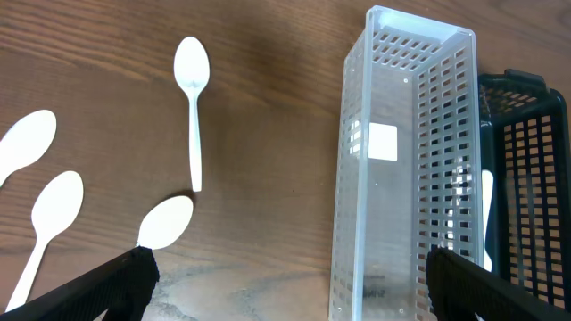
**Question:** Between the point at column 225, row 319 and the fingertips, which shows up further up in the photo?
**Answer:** The fingertips.

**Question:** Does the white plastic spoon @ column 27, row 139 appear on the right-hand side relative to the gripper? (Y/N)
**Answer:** N.

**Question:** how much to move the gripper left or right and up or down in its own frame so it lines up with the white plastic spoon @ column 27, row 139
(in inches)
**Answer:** Left: 10.0 in, then down: 1.3 in.

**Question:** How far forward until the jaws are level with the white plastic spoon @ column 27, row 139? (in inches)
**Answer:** About 7.4 in.

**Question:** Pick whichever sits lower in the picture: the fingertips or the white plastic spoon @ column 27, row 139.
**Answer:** The fingertips.

